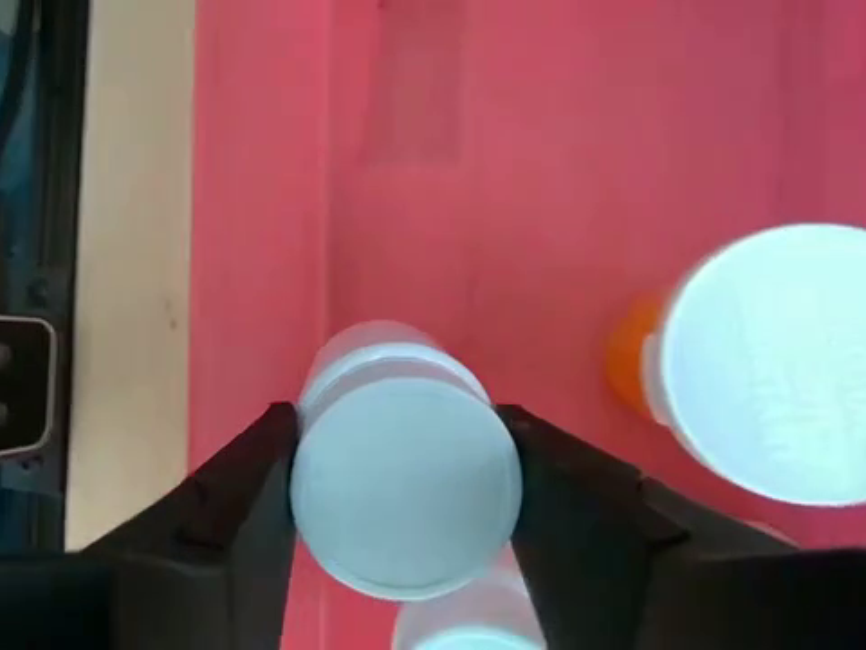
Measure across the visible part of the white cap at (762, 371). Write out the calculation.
Physical size: about 4.2 cm
Edge pixels: (762, 232), (762, 495)
Size in pixels = 495 - 232 = 263 px
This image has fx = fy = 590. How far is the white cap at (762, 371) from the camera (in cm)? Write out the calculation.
Distance = focal length * physical size / size in pixels = 590 * 4.2 / 263 = 9.4 cm
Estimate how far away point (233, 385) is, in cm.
19.0
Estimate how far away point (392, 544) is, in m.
0.087
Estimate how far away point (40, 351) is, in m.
0.190
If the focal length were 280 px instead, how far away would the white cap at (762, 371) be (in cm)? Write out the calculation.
Distance = focal length * physical size / size in pixels = 280 * 4.2 / 263 = 4.5 cm
